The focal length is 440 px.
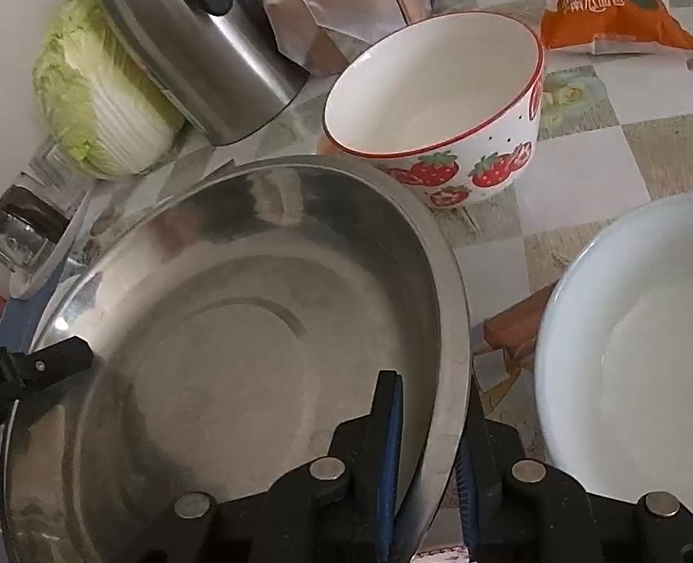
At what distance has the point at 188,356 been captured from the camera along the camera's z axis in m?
0.203

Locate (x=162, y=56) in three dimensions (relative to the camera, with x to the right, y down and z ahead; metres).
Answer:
(-0.165, -0.187, 0.318)

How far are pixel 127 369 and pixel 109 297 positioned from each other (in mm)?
42

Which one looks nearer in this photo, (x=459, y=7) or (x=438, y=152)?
(x=438, y=152)

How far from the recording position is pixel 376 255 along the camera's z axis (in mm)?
163

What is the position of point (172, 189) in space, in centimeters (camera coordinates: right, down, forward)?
(-17.5, -8.9, 40.7)

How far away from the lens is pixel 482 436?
0.287 feet

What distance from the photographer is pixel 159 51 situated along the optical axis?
1.033ft

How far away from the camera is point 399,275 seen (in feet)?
0.497

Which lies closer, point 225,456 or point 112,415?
point 225,456

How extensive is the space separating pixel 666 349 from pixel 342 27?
11.81 inches

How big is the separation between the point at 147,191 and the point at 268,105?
17.4cm

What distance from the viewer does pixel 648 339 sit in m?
0.126

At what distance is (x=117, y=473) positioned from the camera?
0.606 ft

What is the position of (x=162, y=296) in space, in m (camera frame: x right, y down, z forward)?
(-0.100, 0.008, 0.225)

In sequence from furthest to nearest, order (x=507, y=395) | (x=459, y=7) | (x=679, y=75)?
(x=459, y=7) → (x=679, y=75) → (x=507, y=395)

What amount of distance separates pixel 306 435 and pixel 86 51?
398 millimetres

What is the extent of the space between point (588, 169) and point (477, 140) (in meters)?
0.076

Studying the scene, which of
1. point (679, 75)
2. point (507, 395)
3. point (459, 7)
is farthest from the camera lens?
point (459, 7)

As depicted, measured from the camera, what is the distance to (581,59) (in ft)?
0.755

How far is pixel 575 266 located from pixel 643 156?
11.7cm

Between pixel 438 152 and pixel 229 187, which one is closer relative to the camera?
pixel 438 152

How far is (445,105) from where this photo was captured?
0.247 metres
